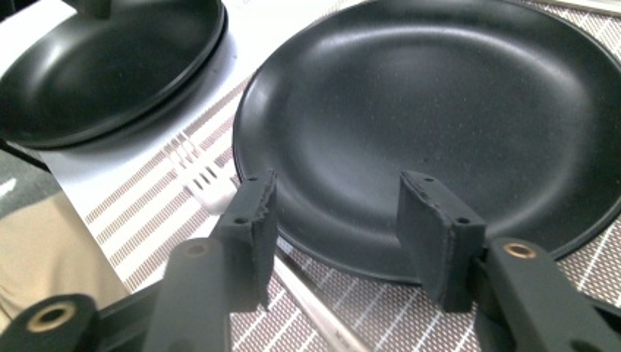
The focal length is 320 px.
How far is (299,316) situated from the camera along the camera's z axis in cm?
15.6

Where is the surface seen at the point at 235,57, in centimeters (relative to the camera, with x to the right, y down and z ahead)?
(-6.7, -10.5, 28.5)

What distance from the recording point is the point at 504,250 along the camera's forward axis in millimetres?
66

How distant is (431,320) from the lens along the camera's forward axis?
0.467ft

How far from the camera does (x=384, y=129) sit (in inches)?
7.69

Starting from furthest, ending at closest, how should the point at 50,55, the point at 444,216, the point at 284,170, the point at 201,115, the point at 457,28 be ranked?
the point at 50,55 → the point at 201,115 → the point at 457,28 → the point at 284,170 → the point at 444,216

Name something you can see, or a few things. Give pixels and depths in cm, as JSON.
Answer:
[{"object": "fork", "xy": [201, 179], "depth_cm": 21.6}]

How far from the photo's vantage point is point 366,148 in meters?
0.19

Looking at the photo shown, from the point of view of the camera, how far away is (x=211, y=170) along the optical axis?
0.717 feet

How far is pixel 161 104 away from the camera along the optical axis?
22.6 cm

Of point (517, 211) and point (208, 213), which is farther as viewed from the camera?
point (208, 213)

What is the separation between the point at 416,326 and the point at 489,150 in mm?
100

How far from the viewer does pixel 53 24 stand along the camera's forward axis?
0.41 m

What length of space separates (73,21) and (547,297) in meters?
0.43

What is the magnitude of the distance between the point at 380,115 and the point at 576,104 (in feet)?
0.34

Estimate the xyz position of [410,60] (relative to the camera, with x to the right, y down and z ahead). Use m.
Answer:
(0.070, -0.079, 0.221)

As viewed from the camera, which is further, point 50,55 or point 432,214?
point 50,55

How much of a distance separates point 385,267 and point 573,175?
0.10 meters
